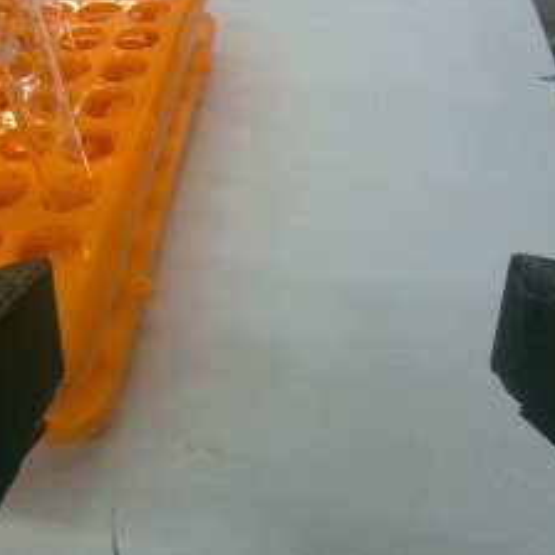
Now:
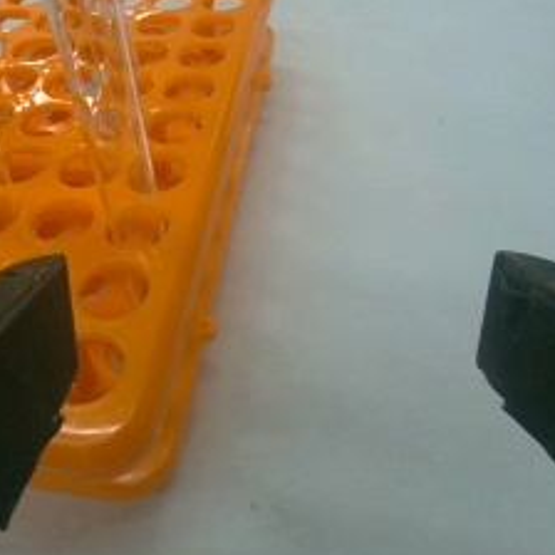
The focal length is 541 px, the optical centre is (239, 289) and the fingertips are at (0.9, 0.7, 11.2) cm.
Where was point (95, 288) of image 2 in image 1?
[30, 246]
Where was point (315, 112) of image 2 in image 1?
[256, 94]
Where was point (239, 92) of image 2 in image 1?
[174, 74]
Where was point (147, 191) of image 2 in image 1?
[80, 163]
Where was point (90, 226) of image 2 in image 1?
[26, 194]
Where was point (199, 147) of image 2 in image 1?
[130, 124]
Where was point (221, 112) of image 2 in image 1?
[152, 93]
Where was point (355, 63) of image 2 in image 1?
[294, 47]
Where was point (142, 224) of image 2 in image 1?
[75, 191]
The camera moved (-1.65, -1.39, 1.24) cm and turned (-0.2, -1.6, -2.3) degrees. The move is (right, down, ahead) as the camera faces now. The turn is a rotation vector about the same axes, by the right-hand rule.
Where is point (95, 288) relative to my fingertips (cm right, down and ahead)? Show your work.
Same point in image 1: (30, 246)
Lens distortion: small
Corrected for the turn = (30, 246) rotated by (0.2, 1.6, 2.3) degrees = (49, 237)
Shift in y = 237 - 288 = -51 px
Pixels from centre = 237 - 289 = -52 px
Depth = (focal length × move down - pixels from centre × move ahead) / shift = (541 × (-1.39) - (-52) × 1.24) / (-51) = (-751.99 - (-64.48)) / (-51) = -687.51 / (-51) = 13.5 cm
Right of the camera = (x - centre x) × depth / focal length = (95 - 239) × 13.5 / 541 = -3.6 cm
Down from the camera = (y - centre y) × depth / focal length = (288 - 289) × 13.5 / 541 = 0.0 cm
Offset = (right, down, depth) - fingertips = (-3.6, 0.0, 13.5) - (0.9, 0.7, 11.2) = (-4.5, -0.7, 2.3) cm
Between the fingers? no
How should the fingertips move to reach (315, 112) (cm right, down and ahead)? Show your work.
Same point in image 1: (256, 94)
Lens distortion: small
Corrected for the turn = (256, 94) rotated by (0.2, 1.6, 2.3) degrees = (279, 93)
Shift in x = 279 - 315 = -36 px
Pixels from centre = 279 - 239 = 40 px
Depth = (focal length × move right - pixels from centre × move ahead) / shift = (541 × (-1.65) - 40 × 1.24) / (-36) = (-892.65 - 49.6) / (-36) = -942.25 / (-36) = 26.2 cm
Right of the camera = (x - centre x) × depth / focal length = (315 - 239) × 26.2 / 541 = 3.7 cm
Down from the camera = (y - centre y) × depth / focal length = (112 - 289) × 26.2 / 541 = -8.6 cm
Offset = (right, down, depth) - fingertips = (3.7, -8.6, 26.2) - (0.9, 0.7, 11.2) = (2.8, -9.3, 15.0) cm
Between the fingers? no
